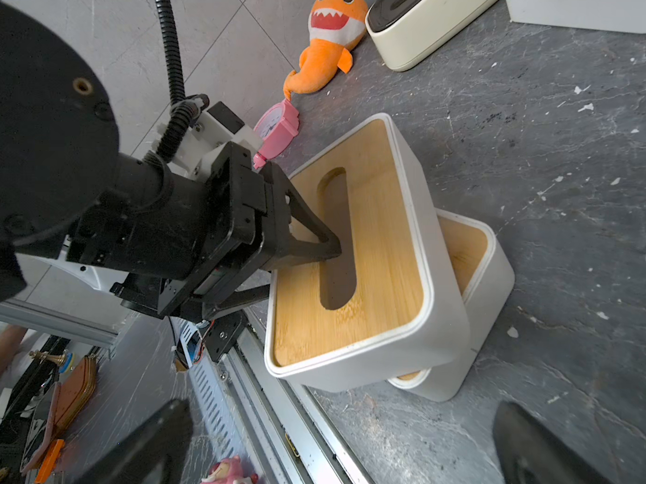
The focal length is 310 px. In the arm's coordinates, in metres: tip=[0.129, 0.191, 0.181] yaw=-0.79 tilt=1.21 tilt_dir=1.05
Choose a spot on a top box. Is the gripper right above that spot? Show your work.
Top box: pixel (380, 247)
Going straight down, the gripper lands at: (498, 459)
Offset right in the image ≈ -0.014 m
Offset up in the image ≈ 0.095 m
Image right, in the arm's axes = (cos(yaw), sin(yaw)) = (cos(-0.79), sin(-0.79)) = (0.704, -0.710)
Image up, in the arm's axes = (-sin(yaw), cos(yaw)) = (0.710, 0.704)
Move = offset right × image right + offset up × image up = -0.014 × (0.704, -0.710) + 0.095 × (0.710, 0.704) = (0.058, 0.077) m
Goal = tip + move = (0.129, 0.191) + (0.058, 0.077) = (0.187, 0.268) m
Length of the move = √(0.058² + 0.077²) = 0.096 m
Lined up (within 0.02 m)? 0.096 ≥ 0.02, so no
